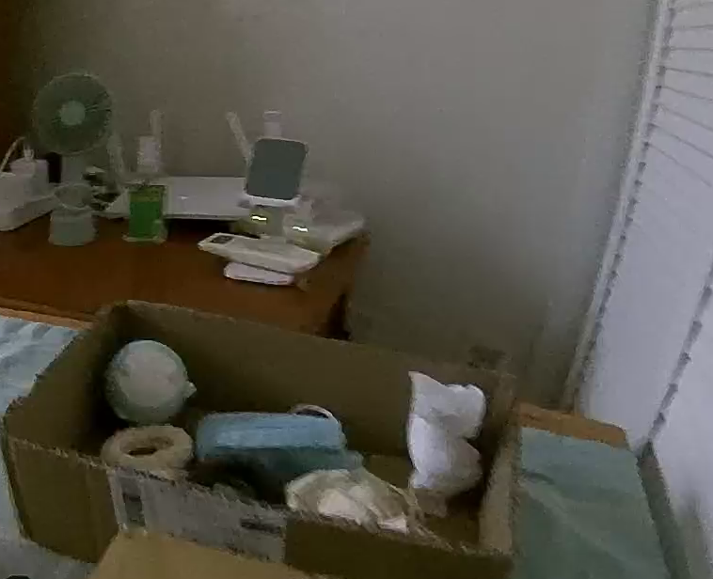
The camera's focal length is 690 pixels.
Would you say point (x=39, y=258) lies more than 140 cm from where the camera is?
Answer: No
Estimate the distance that separates point (x=488, y=117) and point (x=632, y=306). I need it in centimetres.
Answer: 32.8 cm
What's the camera depth reading for point (x=632, y=306), in centimetres?
Answer: 74.8 cm
Which is closer to the camera if you compare point (x=525, y=560) and point (x=248, y=276)?
Answer: Point (x=525, y=560)
Need depth of point (x=488, y=117) from the camera. I need it in centimetres.
Answer: 92.1 cm
nearer the camera? point (x=700, y=558) or point (x=263, y=117)
Answer: Point (x=700, y=558)
